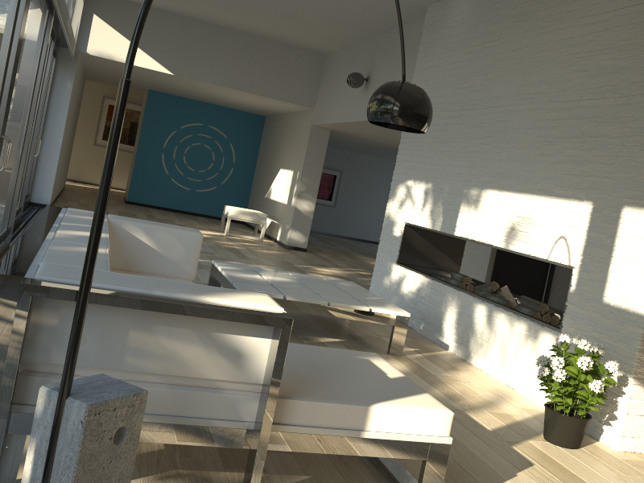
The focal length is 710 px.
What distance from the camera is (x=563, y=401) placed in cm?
363

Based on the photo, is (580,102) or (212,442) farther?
(580,102)

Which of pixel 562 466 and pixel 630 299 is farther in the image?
pixel 630 299

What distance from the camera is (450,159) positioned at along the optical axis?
6041 mm

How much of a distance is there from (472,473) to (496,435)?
0.65 m

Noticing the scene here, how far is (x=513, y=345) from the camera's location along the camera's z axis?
188 inches

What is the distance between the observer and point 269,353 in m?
2.29

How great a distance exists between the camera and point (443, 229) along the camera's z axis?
5947 millimetres

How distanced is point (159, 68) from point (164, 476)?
857cm

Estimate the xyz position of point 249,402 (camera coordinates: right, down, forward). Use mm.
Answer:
(-227, 508, 2303)

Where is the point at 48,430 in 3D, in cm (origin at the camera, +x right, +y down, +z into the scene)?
(-62, 43, 168)

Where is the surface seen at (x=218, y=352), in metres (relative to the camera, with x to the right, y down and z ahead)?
(-0.32, 0.34, 2.24)

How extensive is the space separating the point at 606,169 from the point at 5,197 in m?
4.45

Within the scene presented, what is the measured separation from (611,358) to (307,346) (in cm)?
182

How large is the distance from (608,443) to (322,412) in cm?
214

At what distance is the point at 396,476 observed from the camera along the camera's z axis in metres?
2.73

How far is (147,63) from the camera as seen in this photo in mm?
10140

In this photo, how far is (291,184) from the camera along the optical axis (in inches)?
452

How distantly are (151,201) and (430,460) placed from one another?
1192cm

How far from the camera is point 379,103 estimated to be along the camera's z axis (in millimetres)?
2921

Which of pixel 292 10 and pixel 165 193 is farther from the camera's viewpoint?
pixel 165 193

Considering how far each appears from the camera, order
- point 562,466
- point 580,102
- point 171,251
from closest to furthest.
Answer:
point 562,466 → point 171,251 → point 580,102

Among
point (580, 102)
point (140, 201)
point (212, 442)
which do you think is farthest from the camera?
point (140, 201)
